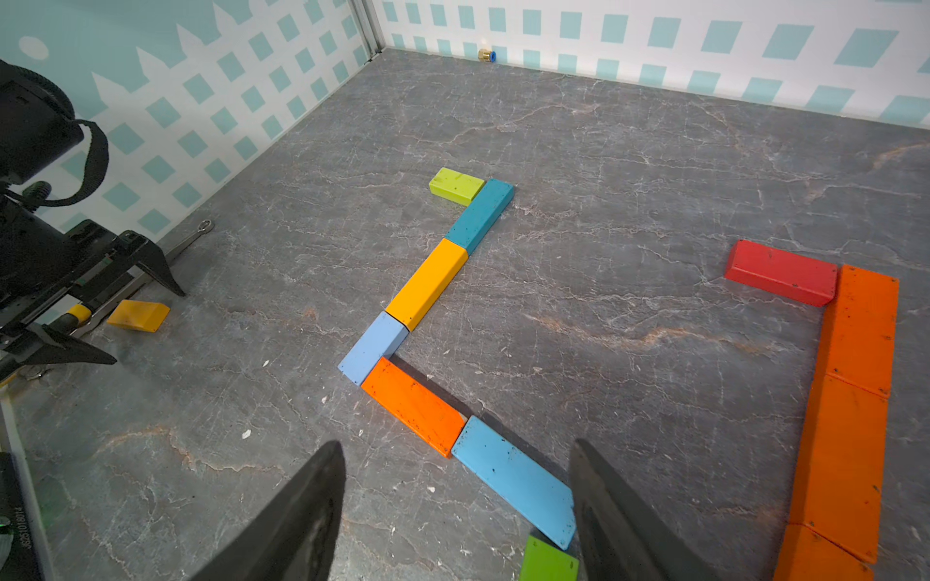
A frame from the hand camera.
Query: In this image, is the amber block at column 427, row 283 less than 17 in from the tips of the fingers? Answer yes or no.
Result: Yes
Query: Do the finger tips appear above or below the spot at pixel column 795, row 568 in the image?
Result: The finger tips appear above the spot at pixel column 795, row 568 in the image.
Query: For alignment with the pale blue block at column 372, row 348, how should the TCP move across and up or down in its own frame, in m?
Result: You'd move 0.076 m to the left and 0.087 m down.
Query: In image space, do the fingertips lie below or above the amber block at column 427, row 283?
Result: In the image, the fingertips are below the amber block at column 427, row 283.
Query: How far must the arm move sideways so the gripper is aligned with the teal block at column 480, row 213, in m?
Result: 0.022 m to the right or so.
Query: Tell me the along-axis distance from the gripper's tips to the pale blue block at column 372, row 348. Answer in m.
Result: The pale blue block at column 372, row 348 is 0.167 m ahead.
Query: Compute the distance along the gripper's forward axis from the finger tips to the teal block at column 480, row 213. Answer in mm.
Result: 269 mm in the pointing direction.
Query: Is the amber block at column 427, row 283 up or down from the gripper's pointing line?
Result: To aim directly at the amber block at column 427, row 283, the end effector must shift, in its own frame, down.
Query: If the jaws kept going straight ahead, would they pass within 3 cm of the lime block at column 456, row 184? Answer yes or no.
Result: Yes
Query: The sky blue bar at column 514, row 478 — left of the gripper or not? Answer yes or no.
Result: No
